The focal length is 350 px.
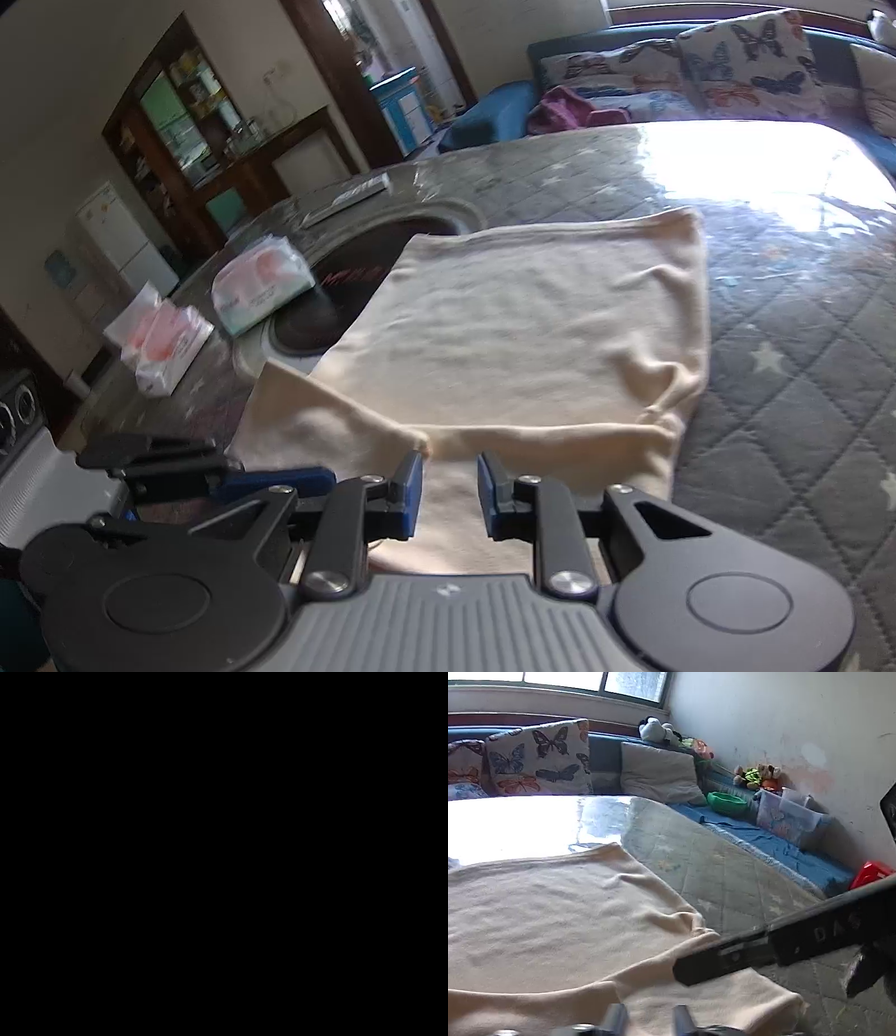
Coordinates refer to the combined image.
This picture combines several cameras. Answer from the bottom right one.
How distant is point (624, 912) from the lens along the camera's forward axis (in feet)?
1.083

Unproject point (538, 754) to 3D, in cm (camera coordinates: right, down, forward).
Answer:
(-72.6, -58.8, 181.1)

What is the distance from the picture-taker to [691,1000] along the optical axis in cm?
23.5

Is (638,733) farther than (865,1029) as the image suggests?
Yes

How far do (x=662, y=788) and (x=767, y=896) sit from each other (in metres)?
1.907

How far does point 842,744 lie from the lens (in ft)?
6.648

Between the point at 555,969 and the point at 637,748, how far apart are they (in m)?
2.201

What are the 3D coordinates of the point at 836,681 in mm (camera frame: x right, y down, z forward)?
(1111, -1234, 1988)

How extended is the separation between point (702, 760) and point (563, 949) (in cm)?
257.5

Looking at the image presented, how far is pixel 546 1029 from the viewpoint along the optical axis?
174 mm

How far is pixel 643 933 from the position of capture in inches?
11.97

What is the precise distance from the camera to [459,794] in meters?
1.427

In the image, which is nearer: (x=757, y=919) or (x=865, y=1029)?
(x=865, y=1029)

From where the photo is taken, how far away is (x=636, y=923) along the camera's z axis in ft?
1.047

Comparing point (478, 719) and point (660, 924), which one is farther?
point (478, 719)

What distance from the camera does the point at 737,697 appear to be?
2634mm

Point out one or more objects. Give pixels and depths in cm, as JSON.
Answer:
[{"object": "quilted table cover", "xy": [742, 879], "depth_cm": 50.1}, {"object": "cream shirt", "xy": [535, 917], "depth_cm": 28.7}]

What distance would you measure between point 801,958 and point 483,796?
1.727m
